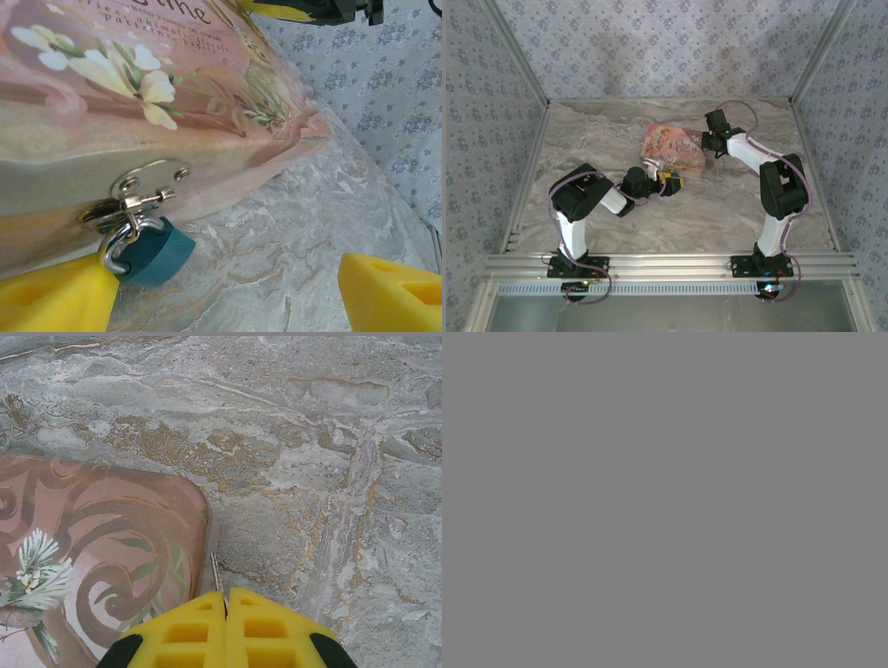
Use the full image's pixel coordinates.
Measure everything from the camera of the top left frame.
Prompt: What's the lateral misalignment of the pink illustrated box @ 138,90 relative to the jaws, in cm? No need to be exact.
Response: 2 to the left

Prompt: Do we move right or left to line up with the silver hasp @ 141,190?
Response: left

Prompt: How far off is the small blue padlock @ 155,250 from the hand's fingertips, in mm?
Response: 25

